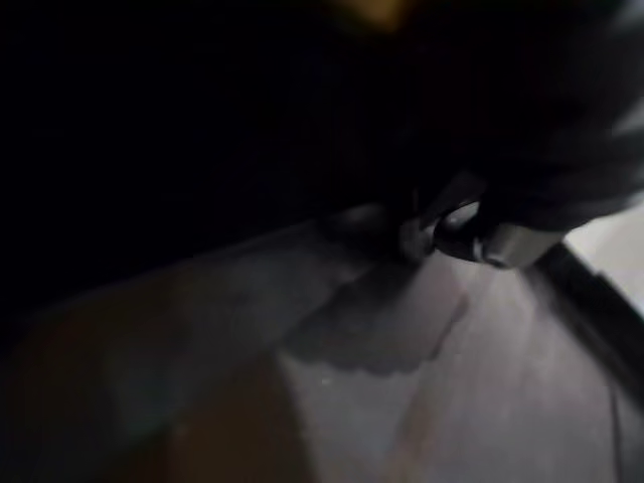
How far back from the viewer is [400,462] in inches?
2.65

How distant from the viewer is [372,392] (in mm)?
72

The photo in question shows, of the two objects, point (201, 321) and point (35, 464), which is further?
point (201, 321)

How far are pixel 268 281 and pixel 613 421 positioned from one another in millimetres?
199

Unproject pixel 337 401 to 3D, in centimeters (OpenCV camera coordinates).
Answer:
(0.1, 3.3, 6.6)

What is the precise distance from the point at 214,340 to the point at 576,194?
0.245ft

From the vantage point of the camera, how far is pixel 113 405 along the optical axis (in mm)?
48

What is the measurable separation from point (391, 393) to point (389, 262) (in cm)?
4.9

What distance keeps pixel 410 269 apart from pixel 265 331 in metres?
0.067

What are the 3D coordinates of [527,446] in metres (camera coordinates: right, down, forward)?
(0.071, 0.071, 0.110)

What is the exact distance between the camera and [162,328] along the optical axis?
57mm

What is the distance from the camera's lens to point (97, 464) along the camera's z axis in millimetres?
43

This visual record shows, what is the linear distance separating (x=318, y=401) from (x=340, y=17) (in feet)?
0.282

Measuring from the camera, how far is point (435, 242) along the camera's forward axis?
0.366 feet

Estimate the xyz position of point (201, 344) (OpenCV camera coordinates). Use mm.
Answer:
(-25, 18, 59)

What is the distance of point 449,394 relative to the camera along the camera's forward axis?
8.6cm

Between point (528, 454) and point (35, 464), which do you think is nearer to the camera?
point (35, 464)

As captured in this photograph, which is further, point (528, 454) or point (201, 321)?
point (528, 454)

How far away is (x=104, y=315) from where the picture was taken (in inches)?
2.10

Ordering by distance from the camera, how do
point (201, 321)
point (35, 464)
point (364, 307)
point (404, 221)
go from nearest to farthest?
point (35, 464) < point (201, 321) < point (364, 307) < point (404, 221)

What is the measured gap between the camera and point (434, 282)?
0.121 metres

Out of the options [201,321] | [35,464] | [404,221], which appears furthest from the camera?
[404,221]
